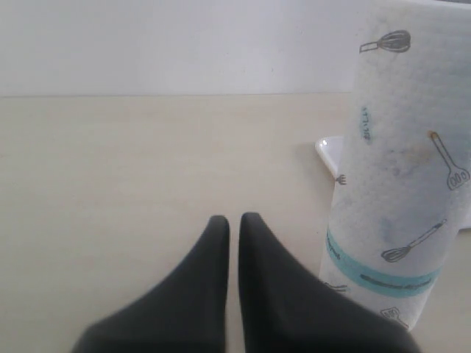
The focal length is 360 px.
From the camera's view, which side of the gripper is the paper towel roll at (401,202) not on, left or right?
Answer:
Left
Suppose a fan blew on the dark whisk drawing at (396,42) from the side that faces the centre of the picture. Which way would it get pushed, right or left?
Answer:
Right
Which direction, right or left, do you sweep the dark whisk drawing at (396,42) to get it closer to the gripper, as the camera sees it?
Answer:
Left
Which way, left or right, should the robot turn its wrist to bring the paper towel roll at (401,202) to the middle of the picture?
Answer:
Right
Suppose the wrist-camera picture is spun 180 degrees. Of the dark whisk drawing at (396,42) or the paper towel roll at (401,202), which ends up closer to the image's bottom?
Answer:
The dark whisk drawing
